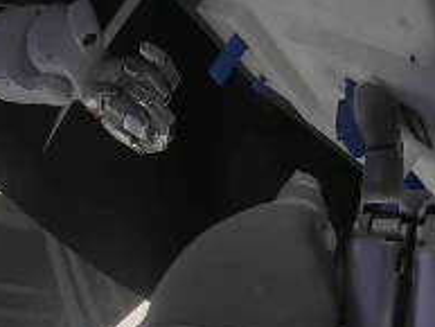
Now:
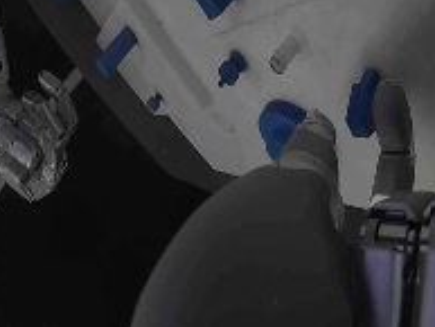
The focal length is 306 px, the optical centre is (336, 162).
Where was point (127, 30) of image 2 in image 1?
[237, 38]
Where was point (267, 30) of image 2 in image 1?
hidden
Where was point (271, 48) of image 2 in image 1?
hidden
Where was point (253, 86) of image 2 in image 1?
hidden
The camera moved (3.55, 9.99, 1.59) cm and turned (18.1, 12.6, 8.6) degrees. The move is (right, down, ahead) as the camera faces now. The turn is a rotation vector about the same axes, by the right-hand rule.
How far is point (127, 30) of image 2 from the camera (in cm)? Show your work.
In image 1: (237, 38)
Lens distortion: too large to triangulate
Depth by eye ≈ 21.6 cm
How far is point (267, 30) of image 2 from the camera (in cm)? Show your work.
In image 1: hidden, so can't triangulate
Depth by eye ≈ 16.7 cm
